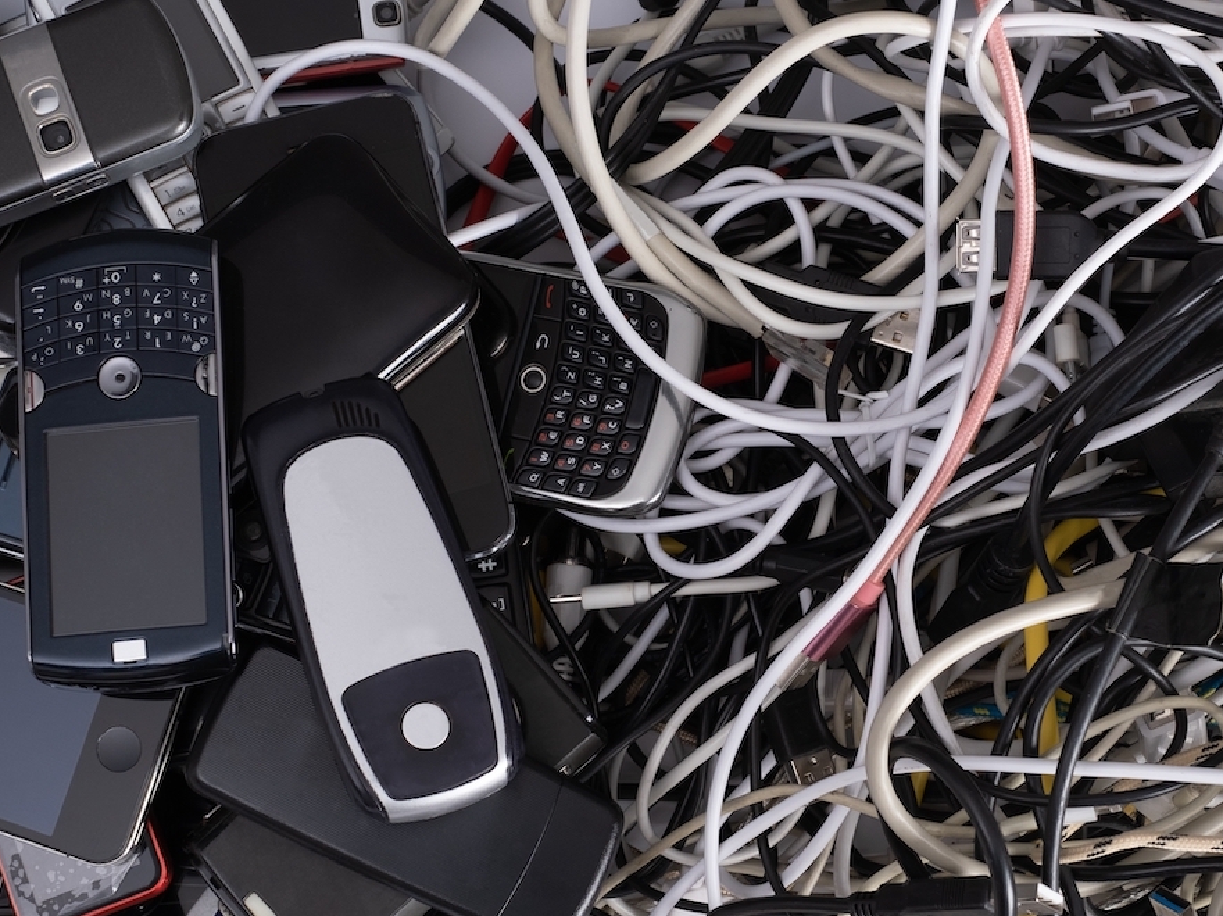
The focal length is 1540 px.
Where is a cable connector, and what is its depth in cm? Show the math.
Position in the image: (950, 902)
Edges: (850, 905), (1062, 897)
Span in pixels = √((1062 − 850)² + (905 − 897)²) = 212 px
Physical span ≈ 4.8 cm
Distance from the camera = focal length × physical span ÷ span in pixels = 1540 × 4.8 ÷ 212 = 34.9 cm
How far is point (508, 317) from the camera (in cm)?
42.0
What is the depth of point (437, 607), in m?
0.38
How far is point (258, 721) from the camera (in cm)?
38.9
